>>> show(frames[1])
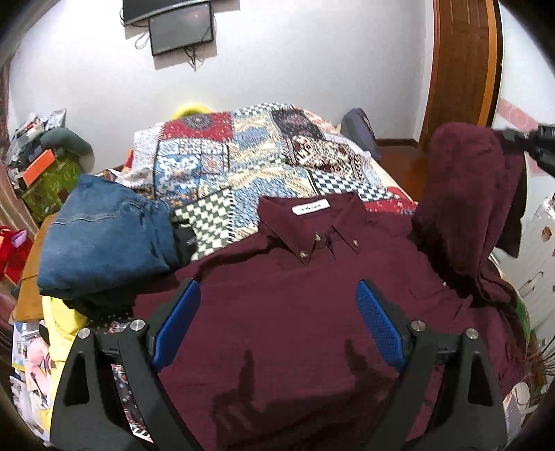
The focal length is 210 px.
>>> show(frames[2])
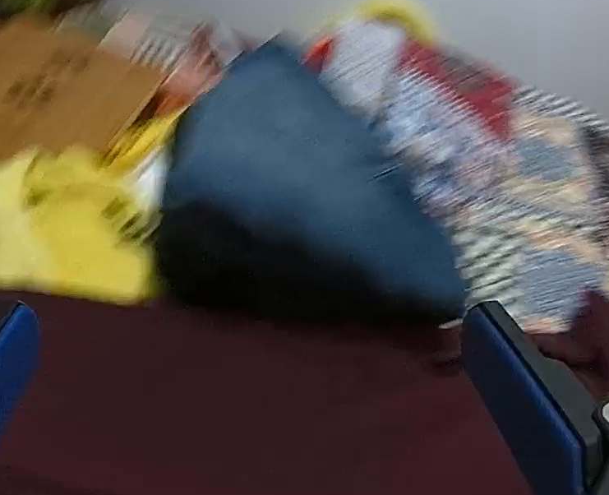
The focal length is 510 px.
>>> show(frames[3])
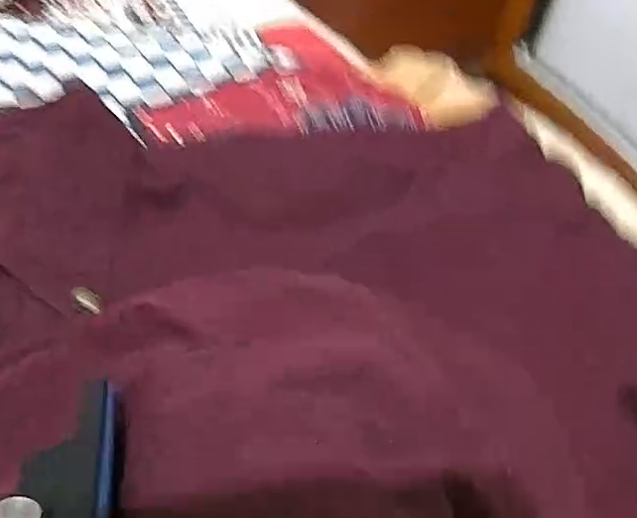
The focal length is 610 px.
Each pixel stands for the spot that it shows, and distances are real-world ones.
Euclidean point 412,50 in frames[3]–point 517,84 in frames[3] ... 25.5 cm.
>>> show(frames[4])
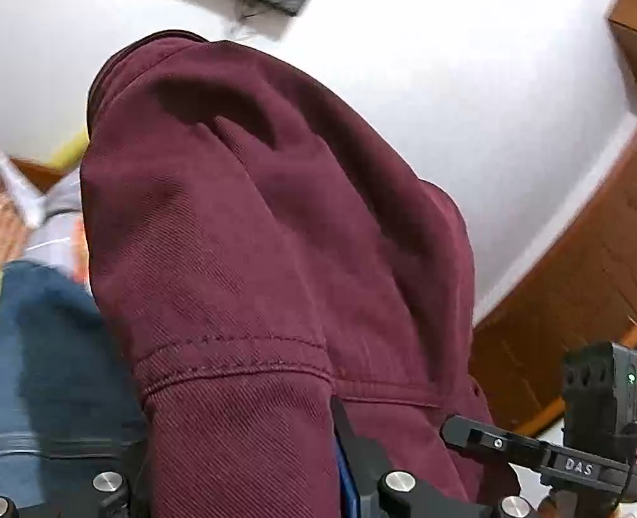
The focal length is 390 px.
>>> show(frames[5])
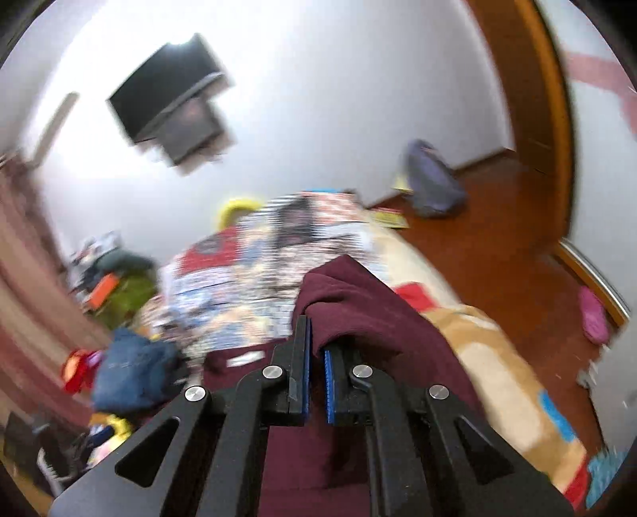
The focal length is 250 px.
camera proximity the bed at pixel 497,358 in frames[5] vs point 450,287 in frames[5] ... The bed at pixel 497,358 in frames[5].
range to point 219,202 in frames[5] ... 153.3 cm.
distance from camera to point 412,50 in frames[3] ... 132.9 cm.
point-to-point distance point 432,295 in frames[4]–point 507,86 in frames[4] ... 171.5 cm.
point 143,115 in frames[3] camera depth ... 33.1 cm.
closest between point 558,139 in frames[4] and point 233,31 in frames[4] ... Point 233,31 in frames[4].
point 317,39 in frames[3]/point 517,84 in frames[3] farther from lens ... Point 517,84 in frames[3].
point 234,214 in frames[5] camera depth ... 157.6 cm.
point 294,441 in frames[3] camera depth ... 9.1 cm.
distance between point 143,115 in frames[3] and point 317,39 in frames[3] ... 23.0 cm.
